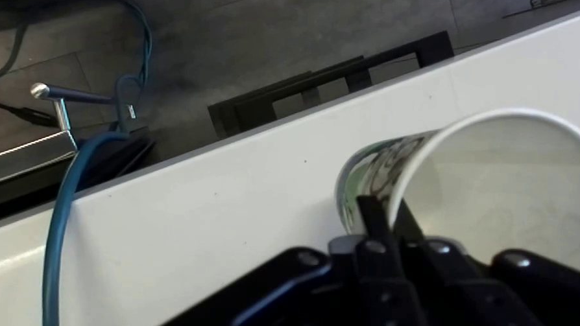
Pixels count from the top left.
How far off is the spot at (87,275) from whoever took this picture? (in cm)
roughly 30.0 cm

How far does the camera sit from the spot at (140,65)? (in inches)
roughly 43.2 in

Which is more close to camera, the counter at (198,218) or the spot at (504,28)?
the counter at (198,218)

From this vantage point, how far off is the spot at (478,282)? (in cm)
roughly 10.3 cm

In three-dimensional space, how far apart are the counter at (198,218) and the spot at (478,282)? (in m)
roughly 0.229 m

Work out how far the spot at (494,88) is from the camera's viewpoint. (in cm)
roughly 34.4 cm

